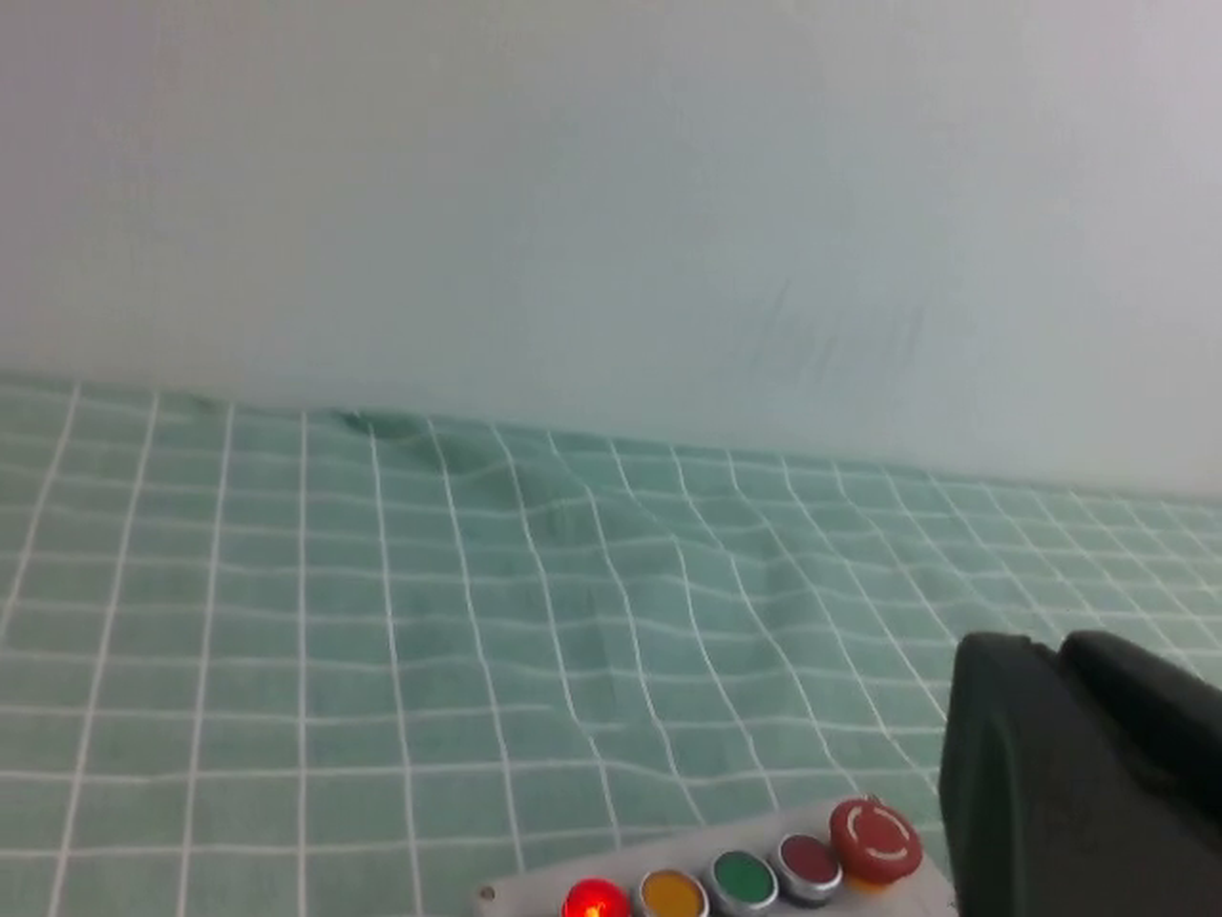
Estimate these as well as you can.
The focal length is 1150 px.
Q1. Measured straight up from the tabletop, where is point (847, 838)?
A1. About 0.079 m.

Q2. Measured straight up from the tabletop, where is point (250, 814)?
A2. About 0.000 m.

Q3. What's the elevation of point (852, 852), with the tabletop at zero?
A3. About 0.078 m.

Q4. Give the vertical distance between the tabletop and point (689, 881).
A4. About 0.074 m.

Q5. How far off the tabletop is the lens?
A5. About 0.421 m.

